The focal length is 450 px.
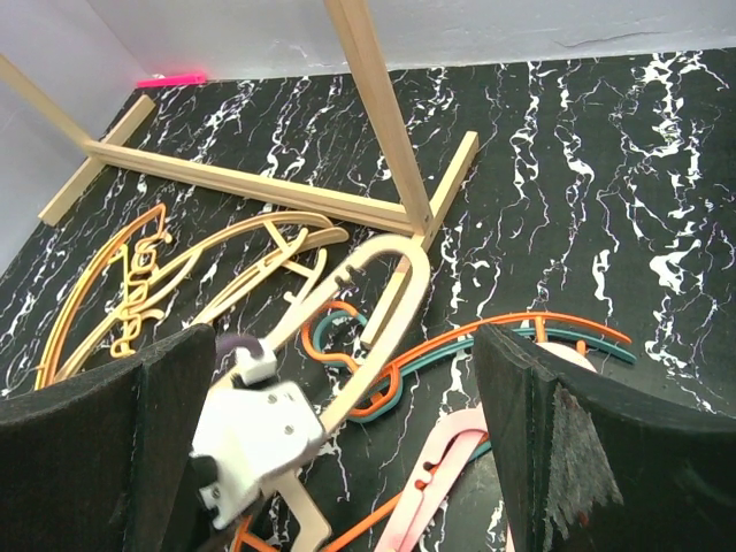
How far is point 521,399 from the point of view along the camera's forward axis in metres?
0.108

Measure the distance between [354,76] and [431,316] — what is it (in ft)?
0.751

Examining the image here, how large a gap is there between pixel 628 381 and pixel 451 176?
0.850 feet

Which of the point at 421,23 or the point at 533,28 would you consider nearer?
the point at 533,28

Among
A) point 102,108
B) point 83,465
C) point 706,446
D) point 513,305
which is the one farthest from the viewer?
point 102,108

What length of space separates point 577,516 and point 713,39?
617mm

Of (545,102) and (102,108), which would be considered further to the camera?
(102,108)

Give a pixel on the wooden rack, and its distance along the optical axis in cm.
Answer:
(368, 81), 30.5 cm

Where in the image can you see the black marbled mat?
[598, 173]

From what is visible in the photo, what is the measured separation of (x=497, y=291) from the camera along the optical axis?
43.0cm

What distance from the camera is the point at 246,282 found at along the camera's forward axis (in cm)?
51.8

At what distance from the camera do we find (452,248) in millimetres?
468

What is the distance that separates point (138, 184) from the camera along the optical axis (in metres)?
0.692

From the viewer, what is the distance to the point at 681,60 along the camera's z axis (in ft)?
1.640

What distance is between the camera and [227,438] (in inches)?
9.12

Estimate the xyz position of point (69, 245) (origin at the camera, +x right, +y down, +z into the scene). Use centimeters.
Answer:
(-44.7, -5.2, 66.9)

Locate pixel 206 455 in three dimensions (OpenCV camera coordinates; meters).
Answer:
(-0.085, 0.092, 0.236)

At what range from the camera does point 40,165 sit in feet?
2.384

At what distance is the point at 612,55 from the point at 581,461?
1.965 ft
